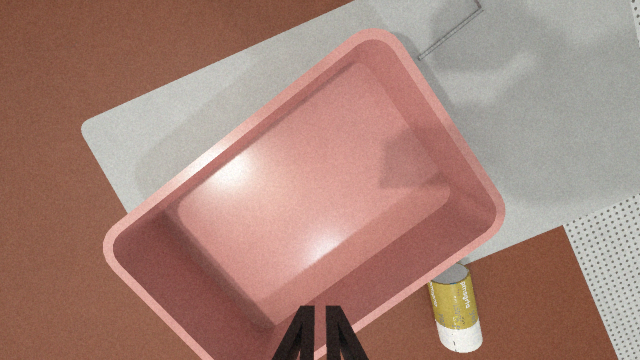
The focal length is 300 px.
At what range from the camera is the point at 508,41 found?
22.1 centimetres

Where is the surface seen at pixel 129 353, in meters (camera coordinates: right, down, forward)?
(-0.165, 0.150, 0.257)

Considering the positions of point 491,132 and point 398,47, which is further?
point 491,132

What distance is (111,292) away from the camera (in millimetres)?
246

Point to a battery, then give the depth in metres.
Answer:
[456,309], 0.224 metres

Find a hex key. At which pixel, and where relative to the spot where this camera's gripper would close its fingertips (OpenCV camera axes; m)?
(454,30), offset (0.098, -0.153, 0.116)

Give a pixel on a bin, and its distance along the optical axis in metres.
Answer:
[311, 208], 0.236 metres

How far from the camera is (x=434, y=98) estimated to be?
0.165 m

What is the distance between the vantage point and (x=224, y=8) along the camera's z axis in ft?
0.690

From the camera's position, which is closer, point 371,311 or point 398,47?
point 398,47

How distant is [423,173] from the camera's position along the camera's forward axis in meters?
0.234

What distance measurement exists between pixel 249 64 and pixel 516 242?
10.26 inches

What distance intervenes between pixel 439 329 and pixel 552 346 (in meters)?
0.125

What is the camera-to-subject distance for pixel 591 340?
274 millimetres

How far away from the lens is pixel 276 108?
0.163 m

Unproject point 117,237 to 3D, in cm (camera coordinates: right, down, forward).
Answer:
(-11.9, 3.4, 17.5)

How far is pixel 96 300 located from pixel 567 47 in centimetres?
42.4

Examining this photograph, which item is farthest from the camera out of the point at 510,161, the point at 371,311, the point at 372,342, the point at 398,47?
the point at 372,342

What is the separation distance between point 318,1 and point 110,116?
174mm

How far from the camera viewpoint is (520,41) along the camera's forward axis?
0.728 ft
